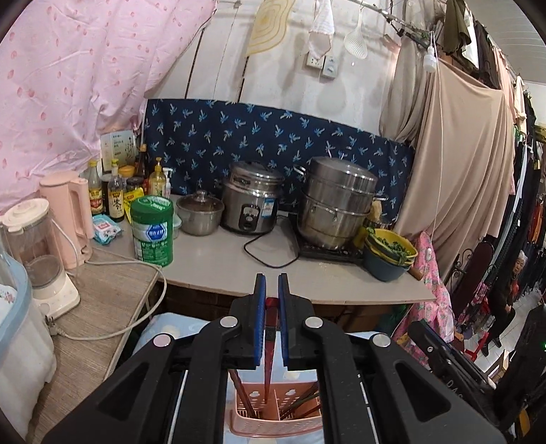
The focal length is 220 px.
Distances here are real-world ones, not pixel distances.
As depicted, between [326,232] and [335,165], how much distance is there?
245mm

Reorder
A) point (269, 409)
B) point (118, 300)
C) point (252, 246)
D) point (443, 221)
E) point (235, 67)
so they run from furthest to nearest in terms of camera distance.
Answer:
point (443, 221) > point (235, 67) > point (252, 246) > point (118, 300) > point (269, 409)

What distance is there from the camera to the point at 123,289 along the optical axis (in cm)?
42.1

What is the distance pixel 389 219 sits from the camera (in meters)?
1.05

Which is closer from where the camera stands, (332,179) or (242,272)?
(242,272)

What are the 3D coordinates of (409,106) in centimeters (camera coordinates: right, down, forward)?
(74.6, -62.7, 89.3)

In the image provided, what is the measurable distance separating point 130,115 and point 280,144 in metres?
0.73

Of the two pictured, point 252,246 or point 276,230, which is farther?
point 276,230

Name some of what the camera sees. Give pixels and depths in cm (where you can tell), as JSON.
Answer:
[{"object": "counter", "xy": [236, 262], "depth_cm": 69.7}, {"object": "pink perforated utensil holder", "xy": [275, 418]}, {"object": "red chopstick", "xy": [269, 358]}, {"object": "pale blender", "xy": [40, 255]}, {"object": "steel steamer pot", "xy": [337, 202], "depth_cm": 73.6}, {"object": "rice cooker", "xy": [252, 205], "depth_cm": 80.8}]

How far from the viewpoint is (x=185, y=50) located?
82.0cm

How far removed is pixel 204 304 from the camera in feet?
2.29

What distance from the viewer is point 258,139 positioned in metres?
0.97

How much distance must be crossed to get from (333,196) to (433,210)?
0.75m

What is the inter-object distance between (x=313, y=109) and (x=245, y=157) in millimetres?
444

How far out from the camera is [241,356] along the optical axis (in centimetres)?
6.7

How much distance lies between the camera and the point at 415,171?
0.95 m

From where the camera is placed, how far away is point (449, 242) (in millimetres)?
1041

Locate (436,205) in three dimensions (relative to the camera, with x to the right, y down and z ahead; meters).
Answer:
(0.925, -0.094, 0.979)
